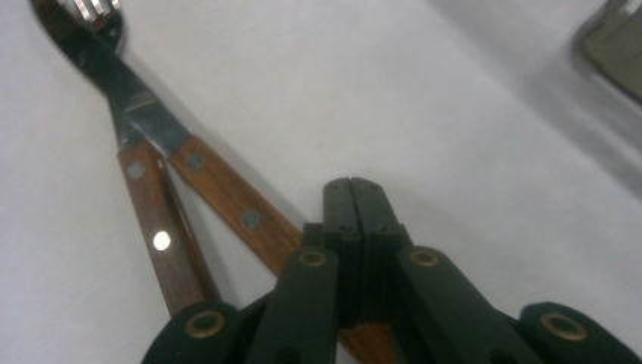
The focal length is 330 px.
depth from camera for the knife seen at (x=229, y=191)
9.2 cm

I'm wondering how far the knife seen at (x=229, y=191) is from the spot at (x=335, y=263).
4.0 cm

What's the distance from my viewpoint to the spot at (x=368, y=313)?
7.9 cm

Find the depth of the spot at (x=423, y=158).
11.3 cm

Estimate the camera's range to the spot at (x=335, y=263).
6.8 cm

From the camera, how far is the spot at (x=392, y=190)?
11.2 cm

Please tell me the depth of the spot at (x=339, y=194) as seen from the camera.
8.9 cm

